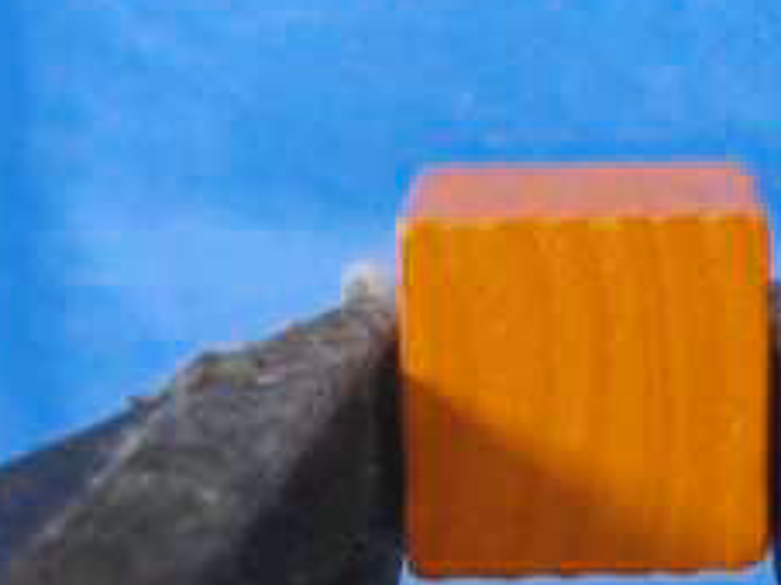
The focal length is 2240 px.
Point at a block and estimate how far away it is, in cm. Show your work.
Location: (583, 301)
Endpoints: (404, 371), (768, 371)
Span in the image = 768 - 404 = 364 px
Physical span ~ 2.4 cm
Distance from the camera = focal length * physical span / span in the image = 2240 * 2.4 / 364 = 14.8 cm
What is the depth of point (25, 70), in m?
0.312
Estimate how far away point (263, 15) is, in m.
0.313
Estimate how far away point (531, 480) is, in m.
0.149
